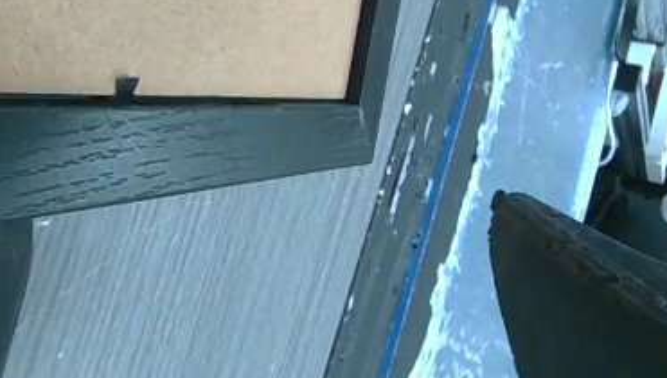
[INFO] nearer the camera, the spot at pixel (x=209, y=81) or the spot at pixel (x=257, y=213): The spot at pixel (x=209, y=81)
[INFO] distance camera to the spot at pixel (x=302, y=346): 11.3 inches
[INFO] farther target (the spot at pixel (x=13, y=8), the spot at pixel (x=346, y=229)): The spot at pixel (x=346, y=229)
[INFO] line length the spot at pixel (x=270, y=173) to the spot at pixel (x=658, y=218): 43.4 inches
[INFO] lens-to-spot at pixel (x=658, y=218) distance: 46.3 inches
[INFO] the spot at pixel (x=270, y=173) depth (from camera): 7.3 inches
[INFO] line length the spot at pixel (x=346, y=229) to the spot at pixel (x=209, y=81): 5.8 inches
